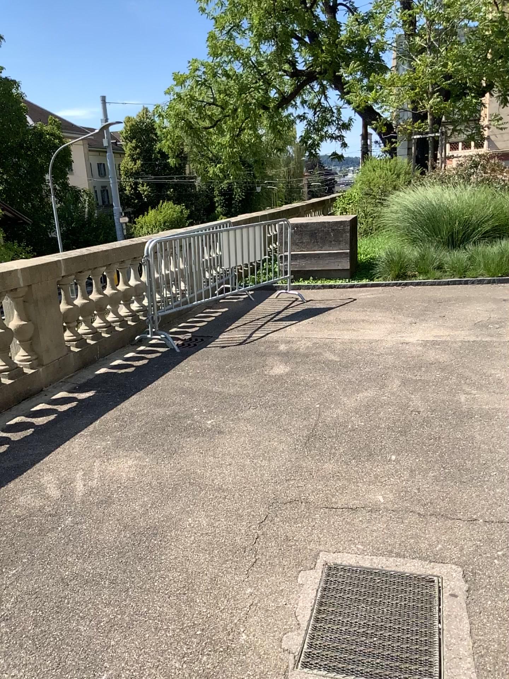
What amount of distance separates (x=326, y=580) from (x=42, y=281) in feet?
12.0

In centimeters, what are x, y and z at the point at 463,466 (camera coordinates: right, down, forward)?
(111, 71, 298)

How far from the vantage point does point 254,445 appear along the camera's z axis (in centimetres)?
350

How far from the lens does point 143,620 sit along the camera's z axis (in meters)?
2.11

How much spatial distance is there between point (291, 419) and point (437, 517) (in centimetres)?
143

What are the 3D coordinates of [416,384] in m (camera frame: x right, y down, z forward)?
(1.23, 0.40, 4.25)

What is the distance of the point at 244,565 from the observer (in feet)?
7.77

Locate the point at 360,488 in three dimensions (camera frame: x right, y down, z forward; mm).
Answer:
(546, 794, 2873)

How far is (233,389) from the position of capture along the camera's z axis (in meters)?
4.52

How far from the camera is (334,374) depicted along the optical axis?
4.69m

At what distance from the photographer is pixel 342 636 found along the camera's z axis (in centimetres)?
195

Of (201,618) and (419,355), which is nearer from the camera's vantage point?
(201,618)

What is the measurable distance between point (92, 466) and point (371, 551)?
1780 mm

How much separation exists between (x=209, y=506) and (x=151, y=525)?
302 millimetres

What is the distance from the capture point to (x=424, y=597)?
6.86 ft

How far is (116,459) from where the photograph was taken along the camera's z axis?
3459 millimetres

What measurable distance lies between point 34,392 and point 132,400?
3.28 feet

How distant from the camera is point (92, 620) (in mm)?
2133

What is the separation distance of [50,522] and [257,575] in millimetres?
1157
